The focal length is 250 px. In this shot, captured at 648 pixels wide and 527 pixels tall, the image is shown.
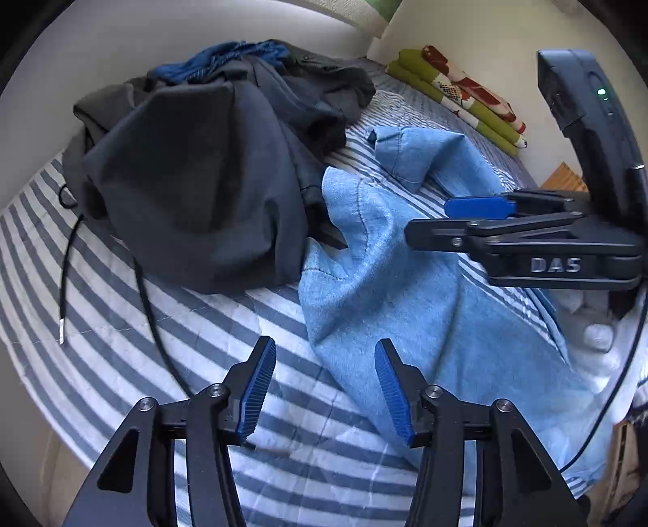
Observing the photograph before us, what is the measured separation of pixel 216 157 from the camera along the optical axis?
0.134 m

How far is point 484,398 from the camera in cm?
18.0

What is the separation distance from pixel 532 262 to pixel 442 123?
0.864m

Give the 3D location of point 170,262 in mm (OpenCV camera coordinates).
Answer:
(-92, -7, 128)

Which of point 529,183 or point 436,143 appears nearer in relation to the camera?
point 436,143

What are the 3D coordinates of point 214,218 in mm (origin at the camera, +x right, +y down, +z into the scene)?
(-67, -33, 137)

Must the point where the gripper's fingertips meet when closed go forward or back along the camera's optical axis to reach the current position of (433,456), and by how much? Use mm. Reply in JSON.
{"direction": "back", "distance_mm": 83}

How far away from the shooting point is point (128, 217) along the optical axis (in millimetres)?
110

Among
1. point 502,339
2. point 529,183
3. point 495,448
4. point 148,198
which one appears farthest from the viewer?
point 529,183

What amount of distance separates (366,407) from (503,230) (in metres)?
0.133

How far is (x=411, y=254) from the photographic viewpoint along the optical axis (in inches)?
6.83

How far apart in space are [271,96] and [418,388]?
24.7 cm

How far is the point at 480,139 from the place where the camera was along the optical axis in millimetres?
904

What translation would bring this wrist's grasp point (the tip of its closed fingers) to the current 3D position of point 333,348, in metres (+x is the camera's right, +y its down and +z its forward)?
(0.004, 0.012, 0.026)

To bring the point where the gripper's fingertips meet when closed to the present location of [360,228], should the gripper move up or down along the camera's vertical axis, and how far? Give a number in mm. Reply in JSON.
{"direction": "up", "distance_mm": 66}

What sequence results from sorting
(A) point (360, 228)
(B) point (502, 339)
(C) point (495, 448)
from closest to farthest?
(C) point (495, 448) → (A) point (360, 228) → (B) point (502, 339)

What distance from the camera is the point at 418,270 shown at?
0.182 metres

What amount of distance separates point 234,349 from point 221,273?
1.88 inches

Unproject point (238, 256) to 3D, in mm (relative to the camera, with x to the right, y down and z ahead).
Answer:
(-52, -10, 143)

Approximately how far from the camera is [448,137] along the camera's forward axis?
26.1 cm

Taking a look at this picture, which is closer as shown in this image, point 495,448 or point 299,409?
point 495,448

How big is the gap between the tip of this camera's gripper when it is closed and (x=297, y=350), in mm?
37

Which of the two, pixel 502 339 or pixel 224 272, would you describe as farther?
pixel 502 339

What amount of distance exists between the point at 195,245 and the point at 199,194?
30mm

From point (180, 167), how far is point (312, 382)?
0.505ft

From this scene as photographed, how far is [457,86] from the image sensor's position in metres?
0.914

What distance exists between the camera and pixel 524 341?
0.777 ft
